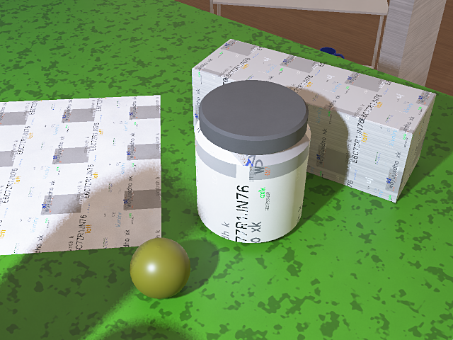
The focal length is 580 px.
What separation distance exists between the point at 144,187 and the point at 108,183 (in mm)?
30

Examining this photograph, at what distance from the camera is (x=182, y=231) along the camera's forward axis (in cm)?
43.9

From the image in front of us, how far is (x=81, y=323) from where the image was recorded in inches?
14.71

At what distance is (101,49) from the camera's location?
66.9cm

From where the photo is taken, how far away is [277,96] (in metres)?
0.406

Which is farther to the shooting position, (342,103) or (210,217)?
(342,103)

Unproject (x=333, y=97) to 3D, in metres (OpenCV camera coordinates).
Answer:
(0.085, -0.058, 0.461)

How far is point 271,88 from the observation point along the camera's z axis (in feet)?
1.363

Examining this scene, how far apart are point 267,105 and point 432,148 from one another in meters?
0.202

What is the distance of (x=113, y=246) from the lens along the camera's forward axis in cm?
42.6

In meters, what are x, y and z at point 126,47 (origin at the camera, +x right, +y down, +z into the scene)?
(-0.116, -0.141, 0.672)

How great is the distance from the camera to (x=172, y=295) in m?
0.377

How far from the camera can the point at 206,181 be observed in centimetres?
40.6

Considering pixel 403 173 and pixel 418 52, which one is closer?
pixel 403 173

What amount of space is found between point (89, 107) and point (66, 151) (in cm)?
7.2

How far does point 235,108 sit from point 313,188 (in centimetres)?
12.2

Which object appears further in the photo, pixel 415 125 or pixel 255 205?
pixel 415 125

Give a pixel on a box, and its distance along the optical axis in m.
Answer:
(342, 117), 0.446 m
